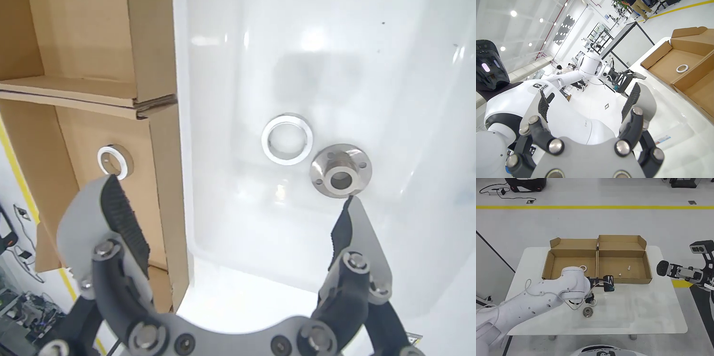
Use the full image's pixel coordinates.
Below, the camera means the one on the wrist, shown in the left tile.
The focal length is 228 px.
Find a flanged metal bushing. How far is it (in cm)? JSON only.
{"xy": [341, 171], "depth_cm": 20.2}
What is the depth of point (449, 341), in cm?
29.3
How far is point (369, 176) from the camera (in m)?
0.209
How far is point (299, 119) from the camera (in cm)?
20.8
